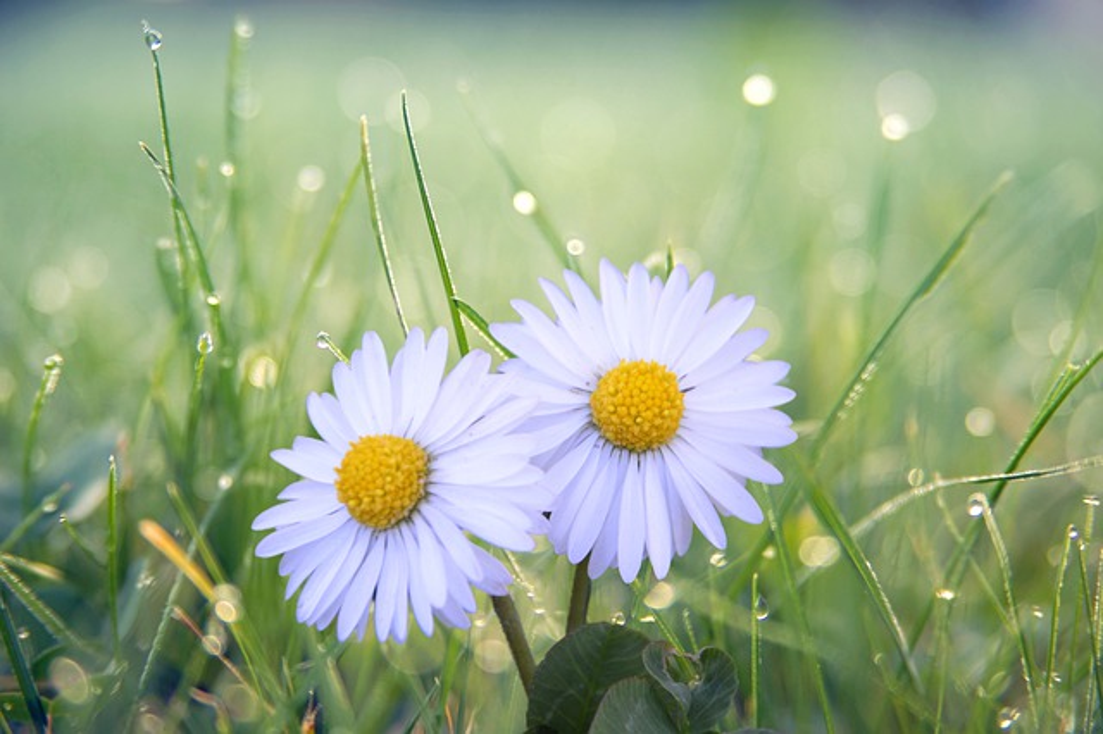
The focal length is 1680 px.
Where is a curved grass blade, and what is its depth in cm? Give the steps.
Pixel: (433, 230)
Edge pixels: (402, 95), (464, 354)
Size in pixels = sqrt((464 - 402)**2 + (354 - 95)**2) = 266 px
Actual size ~ 2.2 cm
Distance = focal length * actual size / size in pixels = 1680 * 2.2 / 266 = 13.9 cm
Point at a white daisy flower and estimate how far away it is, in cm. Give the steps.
Pixel: (647, 412)
Edge pixels: (605, 261), (667, 571)
Size in pixels = sqrt((667 - 605)**2 + (571 - 261)**2) = 316 px
Actual size ~ 2.4 cm
Distance = focal length * actual size / size in pixels = 1680 * 2.4 / 316 = 12.8 cm
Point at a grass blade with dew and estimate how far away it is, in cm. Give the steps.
Pixel: (876, 355)
Edge pixels: (738, 583), (1007, 173)
Size in pixels = sqrt((1007 - 738)**2 + (583 - 173)**2) = 490 px
Actual size ~ 4.7 cm
Distance = focal length * actual size / size in pixels = 1680 * 4.7 / 490 = 16.1 cm
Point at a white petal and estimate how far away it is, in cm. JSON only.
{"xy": [631, 522], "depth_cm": 12.4}
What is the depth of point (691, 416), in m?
0.127
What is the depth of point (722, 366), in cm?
12.8
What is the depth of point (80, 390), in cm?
20.4
